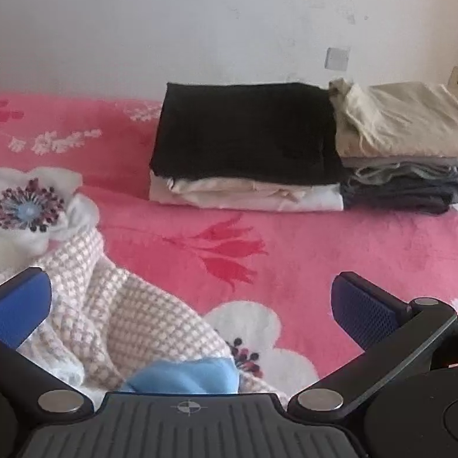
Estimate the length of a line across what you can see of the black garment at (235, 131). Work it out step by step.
Physical span: about 26.9 cm
Edges: (158, 128), (334, 135)
Apparent span = sqrt((334 - 158)^2 + (135 - 128)^2) = 176 px
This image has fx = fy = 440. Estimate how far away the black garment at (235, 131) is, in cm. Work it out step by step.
Depth = focal length * physical span / apparent span = 440 * 26.9 / 176 = 67.2 cm
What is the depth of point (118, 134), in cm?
80.1
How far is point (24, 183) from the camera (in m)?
0.689
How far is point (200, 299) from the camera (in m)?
0.535
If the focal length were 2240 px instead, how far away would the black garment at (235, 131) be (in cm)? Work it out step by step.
Depth = focal length * physical span / apparent span = 2240 * 26.9 / 176 = 342.4 cm
